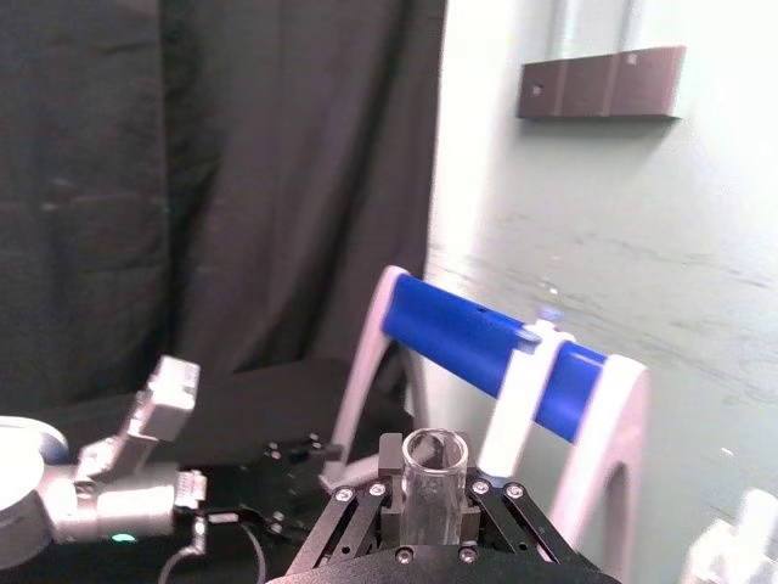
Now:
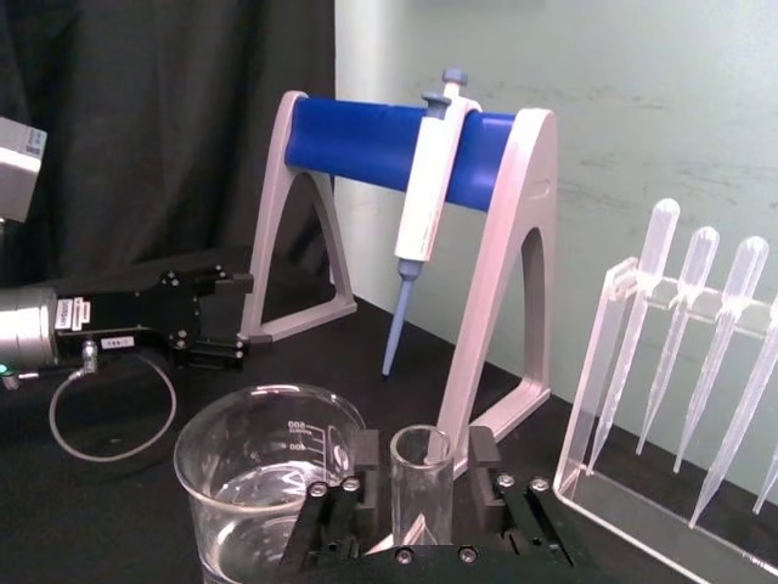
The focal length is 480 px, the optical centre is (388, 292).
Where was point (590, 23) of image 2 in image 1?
[686, 194]
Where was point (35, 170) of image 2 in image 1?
[189, 409]
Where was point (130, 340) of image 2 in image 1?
[234, 516]
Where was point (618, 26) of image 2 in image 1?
[716, 201]
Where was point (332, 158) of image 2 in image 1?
[427, 342]
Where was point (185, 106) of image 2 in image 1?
[294, 238]
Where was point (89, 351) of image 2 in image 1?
[199, 528]
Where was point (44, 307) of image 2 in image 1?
[170, 486]
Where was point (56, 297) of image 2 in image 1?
[179, 470]
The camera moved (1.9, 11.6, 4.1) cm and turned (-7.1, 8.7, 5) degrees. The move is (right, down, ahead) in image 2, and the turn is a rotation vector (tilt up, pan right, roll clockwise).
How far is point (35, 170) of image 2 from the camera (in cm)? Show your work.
In image 1: (189, 409)
Lens distortion: small
Without the rotation = (189, 409) rotated by (7.1, -8.7, -5) degrees = (113, 375)
Shift in y = 375 - 170 = 205 px
Pixels from centre = 375 - 292 = 83 px
Depth = (focal length * move down - pixels from centre * move ahead) / shift = (480 * 11.6 - 83 * 4.1) / 205 = (5568 - 340.3) / 205 = 5227.7 / 205 = 25.5 cm
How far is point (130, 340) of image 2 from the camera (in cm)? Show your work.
In image 1: (234, 516)
Lens distortion: small
Without the rotation = (234, 516) rotated by (7.1, -8.7, -5) degrees = (178, 473)
Shift in y = 473 - 340 = 133 px
Pixels from centre = 473 - 292 = 181 px
Depth = (focal length * move down - pixels from centre * move ahead) / shift = (480 * 11.6 - 181 * 4.1) / 133 = (5568 - 742.1) / 133 = 4825.9 / 133 = 36.3 cm
